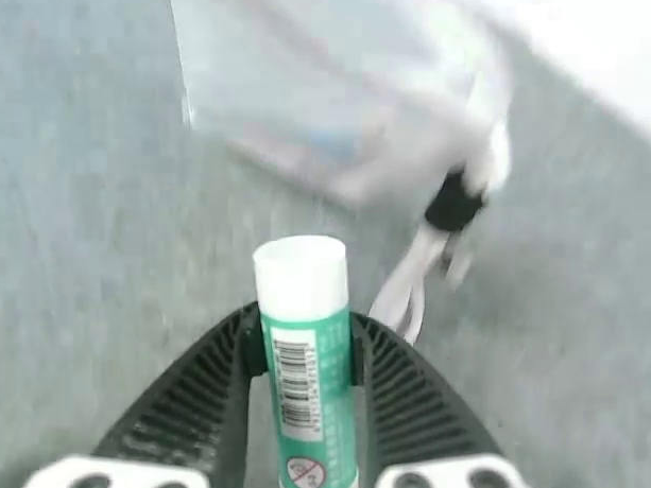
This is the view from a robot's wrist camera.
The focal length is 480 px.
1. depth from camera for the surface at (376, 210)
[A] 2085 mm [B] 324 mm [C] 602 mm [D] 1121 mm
B
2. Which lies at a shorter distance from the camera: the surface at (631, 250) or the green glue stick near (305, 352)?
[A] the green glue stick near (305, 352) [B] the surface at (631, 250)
A
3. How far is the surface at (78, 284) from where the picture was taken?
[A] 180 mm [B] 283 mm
B
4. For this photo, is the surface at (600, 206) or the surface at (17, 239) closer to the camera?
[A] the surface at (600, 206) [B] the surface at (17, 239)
B
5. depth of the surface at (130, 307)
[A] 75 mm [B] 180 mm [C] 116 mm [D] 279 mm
D
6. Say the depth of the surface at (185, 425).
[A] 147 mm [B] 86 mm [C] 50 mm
B
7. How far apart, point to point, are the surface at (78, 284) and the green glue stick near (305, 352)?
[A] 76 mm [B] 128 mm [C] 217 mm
C
